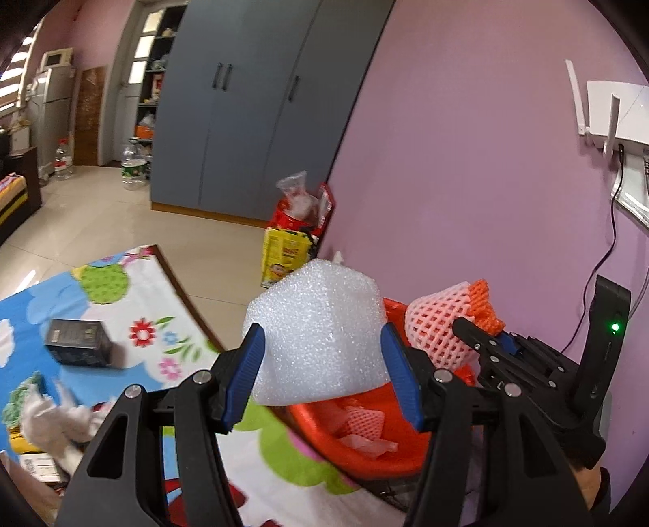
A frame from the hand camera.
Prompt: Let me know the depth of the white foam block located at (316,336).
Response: Around 11.0 cm.

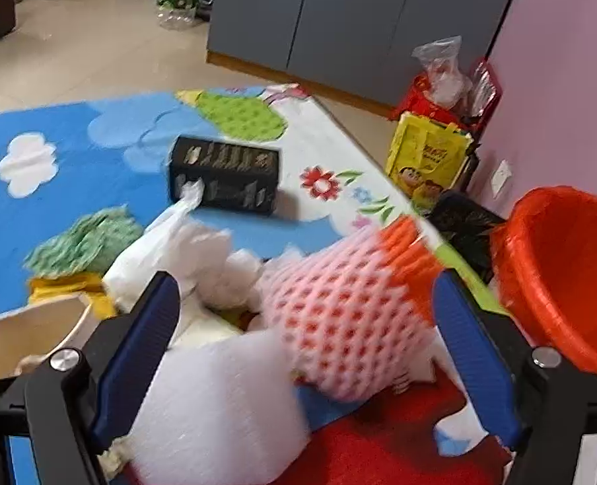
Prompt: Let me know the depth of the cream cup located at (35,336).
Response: Around 13.9 cm.

